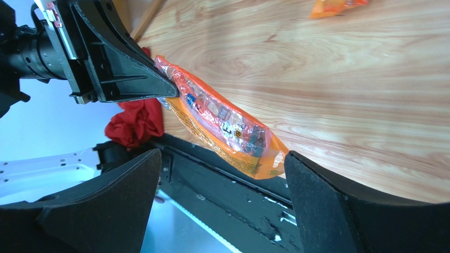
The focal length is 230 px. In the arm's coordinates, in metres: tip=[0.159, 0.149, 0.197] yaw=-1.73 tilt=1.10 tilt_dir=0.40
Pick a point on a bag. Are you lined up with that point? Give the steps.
Bag: pixel (241, 140)
Spot straight below the gripper: (266, 145)
Error right in the image: about -0.019 m
Error up in the image: about 0.003 m
Image right, in the arm's axes = (cos(yaw), sin(yaw)) = (cos(-1.73), sin(-1.73)) = (-0.159, -0.987)
Image up, in the arm's axes = (-sin(yaw), cos(yaw)) = (0.987, -0.159)
Move = error right * image right + error up * image up = -0.019 * (-0.159, -0.987) + 0.003 * (0.987, -0.159) = (0.006, 0.018) m
New position = tip + move = (0.159, 0.149) + (0.006, 0.018) = (0.165, 0.167) m
Length of the move = sqrt(0.006^2 + 0.018^2) = 0.019 m
Lined up (within 0.02 m)? 0.019 < 0.02, so yes
